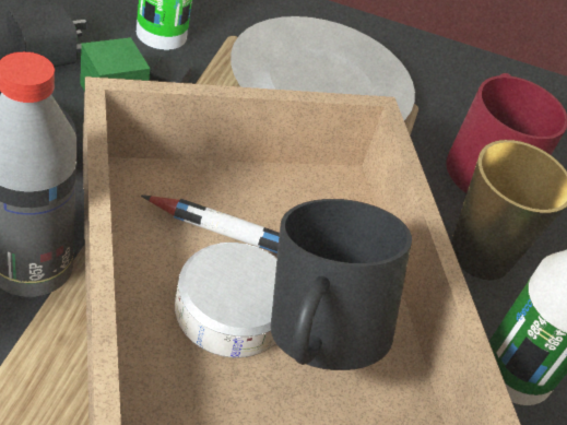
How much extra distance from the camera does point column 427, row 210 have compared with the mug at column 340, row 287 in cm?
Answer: 13.4
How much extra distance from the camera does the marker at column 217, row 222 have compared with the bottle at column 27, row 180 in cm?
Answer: 14.3
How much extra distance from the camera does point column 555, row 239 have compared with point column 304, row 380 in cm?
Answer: 16.3
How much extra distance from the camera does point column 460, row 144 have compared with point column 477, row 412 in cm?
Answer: 22.5
